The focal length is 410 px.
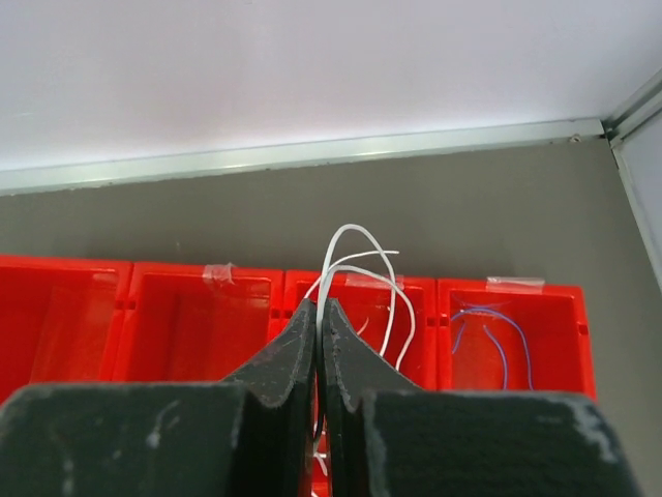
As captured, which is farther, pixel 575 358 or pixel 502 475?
pixel 575 358

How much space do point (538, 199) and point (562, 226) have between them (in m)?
0.037

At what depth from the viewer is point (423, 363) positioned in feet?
1.016

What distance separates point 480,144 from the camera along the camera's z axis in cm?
45.8

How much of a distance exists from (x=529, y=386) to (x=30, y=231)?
1.674 ft

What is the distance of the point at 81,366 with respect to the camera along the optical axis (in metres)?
0.368

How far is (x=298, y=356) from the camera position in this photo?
0.299ft

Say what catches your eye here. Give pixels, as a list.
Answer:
- white cable (351, 227)

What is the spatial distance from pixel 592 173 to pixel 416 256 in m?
0.227

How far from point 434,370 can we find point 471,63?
0.904 feet

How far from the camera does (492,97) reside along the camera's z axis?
0.422 metres

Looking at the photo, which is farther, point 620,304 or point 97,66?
point 620,304

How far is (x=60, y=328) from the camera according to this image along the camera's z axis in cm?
37.6

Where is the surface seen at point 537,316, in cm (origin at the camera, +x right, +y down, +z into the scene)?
(18.6, 5.8, 36.2)

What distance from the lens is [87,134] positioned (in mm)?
399

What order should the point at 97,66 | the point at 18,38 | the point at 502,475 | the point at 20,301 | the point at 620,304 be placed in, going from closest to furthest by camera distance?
the point at 502,475 → the point at 18,38 → the point at 97,66 → the point at 20,301 → the point at 620,304

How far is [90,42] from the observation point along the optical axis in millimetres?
303

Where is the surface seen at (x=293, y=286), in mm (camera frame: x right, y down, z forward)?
(-29, 27, 316)
